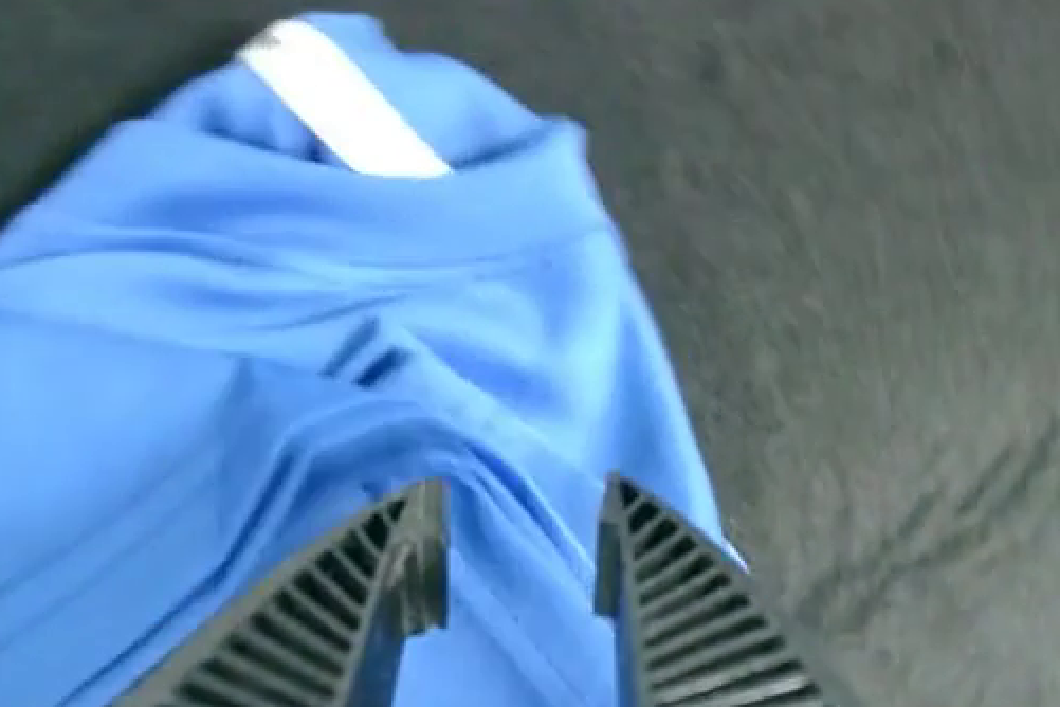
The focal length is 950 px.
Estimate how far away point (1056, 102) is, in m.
0.190
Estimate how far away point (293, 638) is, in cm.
9.5
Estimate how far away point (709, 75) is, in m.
0.189
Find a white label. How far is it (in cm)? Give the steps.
Position in the image: (345, 96)
Edge pixels: (318, 137), (374, 82)
Apparent size = √((374 - 318)² + (137 - 82)²) = 78 px
Actual size ≈ 1.5 cm
Depth = focal length · actual size / apparent size = 950 · 1.5 / 78 = 18.3 cm
